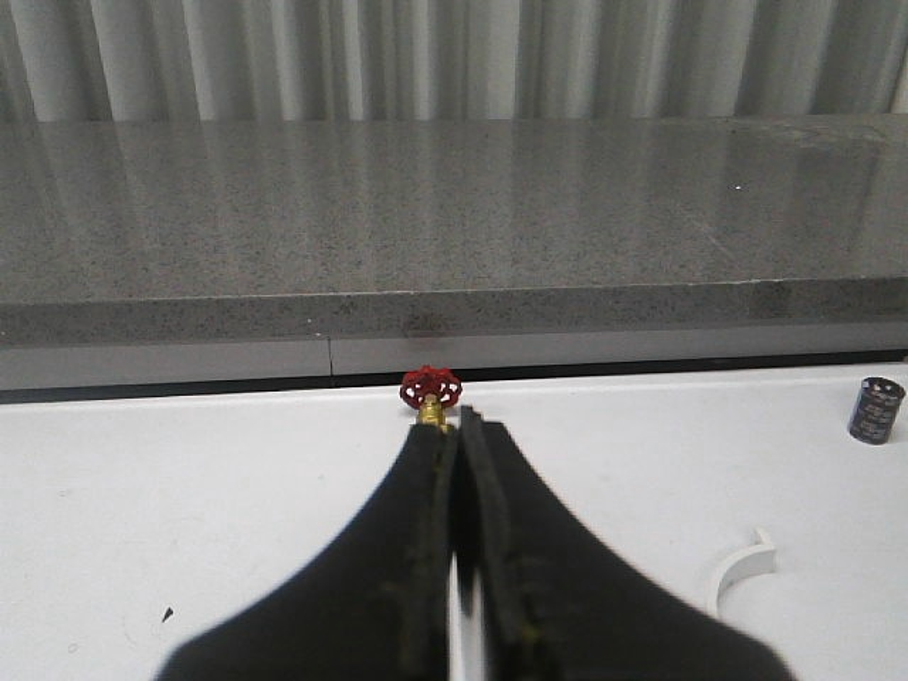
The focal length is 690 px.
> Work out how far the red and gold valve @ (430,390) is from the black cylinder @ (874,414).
34.4 centimetres
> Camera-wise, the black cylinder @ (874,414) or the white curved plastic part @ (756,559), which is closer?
The white curved plastic part
